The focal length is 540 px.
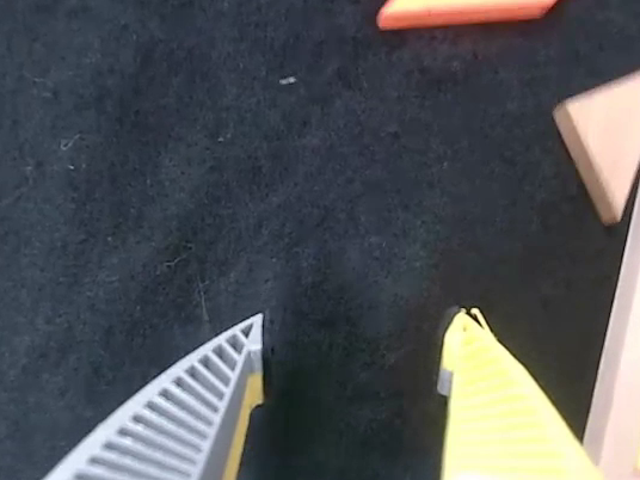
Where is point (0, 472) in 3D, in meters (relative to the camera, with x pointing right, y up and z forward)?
(-0.079, -0.058, 0.131)

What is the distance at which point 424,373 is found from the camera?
0.470ft

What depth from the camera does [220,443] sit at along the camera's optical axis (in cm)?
9.3

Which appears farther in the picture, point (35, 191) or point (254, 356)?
point (35, 191)

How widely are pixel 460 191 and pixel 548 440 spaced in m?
0.07

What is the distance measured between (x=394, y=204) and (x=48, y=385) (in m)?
0.10

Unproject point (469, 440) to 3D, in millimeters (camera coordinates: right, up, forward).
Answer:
(25, -33, 91)

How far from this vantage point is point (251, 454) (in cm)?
13.7

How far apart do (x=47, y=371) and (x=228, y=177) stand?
2.64 inches

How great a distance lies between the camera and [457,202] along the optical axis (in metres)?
0.15

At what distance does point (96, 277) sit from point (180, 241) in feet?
0.08

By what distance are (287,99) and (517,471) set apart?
0.10 metres

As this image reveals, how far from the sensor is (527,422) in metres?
0.09

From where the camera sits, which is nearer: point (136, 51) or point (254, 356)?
point (254, 356)

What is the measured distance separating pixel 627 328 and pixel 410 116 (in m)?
0.08

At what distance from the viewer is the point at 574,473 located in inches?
3.23

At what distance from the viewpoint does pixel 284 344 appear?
0.459 feet

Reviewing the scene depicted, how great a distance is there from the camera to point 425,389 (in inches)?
5.62

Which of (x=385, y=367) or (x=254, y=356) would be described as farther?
(x=385, y=367)

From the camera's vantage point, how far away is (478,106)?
152mm

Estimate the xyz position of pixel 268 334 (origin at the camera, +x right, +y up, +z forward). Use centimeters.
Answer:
(-1.3, -2.5, 14.0)
